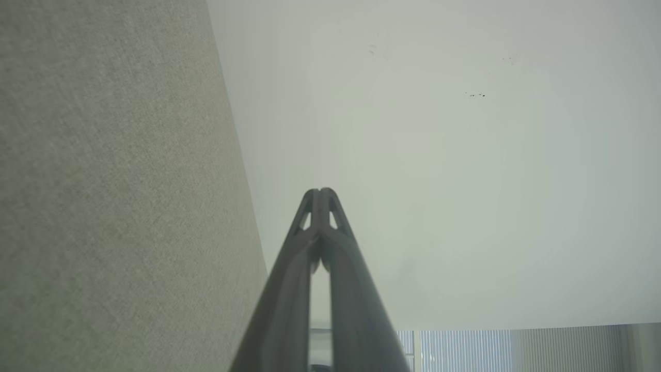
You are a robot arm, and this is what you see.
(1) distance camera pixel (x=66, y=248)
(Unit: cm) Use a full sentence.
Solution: Pixel (x=66, y=248) lies at roughly 12.4 cm from the camera.
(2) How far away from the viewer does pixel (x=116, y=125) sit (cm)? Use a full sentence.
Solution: Pixel (x=116, y=125) has a depth from the camera of 15.1 cm.
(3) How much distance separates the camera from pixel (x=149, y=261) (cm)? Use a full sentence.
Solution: Relative to the camera, pixel (x=149, y=261) sits at a depth of 18.1 cm.
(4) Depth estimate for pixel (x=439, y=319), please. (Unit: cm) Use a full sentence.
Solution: Looking through the camera, pixel (x=439, y=319) is about 91.1 cm away.
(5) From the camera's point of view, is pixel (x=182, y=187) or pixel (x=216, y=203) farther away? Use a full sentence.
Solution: Of pixel (x=216, y=203) and pixel (x=182, y=187), the one with the larger depth is pixel (x=216, y=203).
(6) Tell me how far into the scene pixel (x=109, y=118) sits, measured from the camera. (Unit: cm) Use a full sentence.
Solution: Looking through the camera, pixel (x=109, y=118) is about 14.6 cm away.
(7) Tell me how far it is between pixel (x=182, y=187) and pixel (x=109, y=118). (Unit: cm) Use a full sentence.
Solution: The distance of pixel (x=182, y=187) from pixel (x=109, y=118) is about 8.4 cm.
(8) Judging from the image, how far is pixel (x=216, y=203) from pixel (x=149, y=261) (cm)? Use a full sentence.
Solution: The segment joining pixel (x=216, y=203) and pixel (x=149, y=261) has a length of 10.7 cm.
